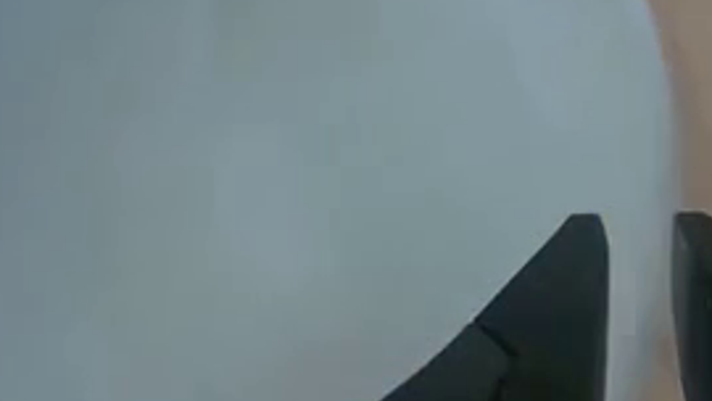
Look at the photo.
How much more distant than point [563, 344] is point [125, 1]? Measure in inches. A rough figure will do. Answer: 5 inches.
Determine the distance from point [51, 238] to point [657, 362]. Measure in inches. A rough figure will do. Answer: 5 inches.
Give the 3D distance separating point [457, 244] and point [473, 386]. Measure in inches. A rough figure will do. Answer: 5 inches.
